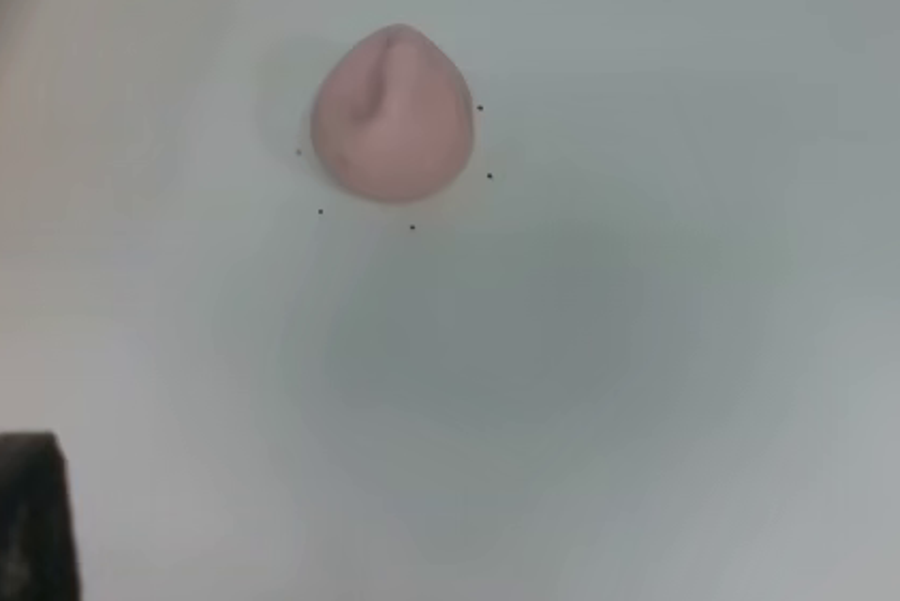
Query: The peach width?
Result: 2.4 in
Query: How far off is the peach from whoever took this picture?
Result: 18.1 in
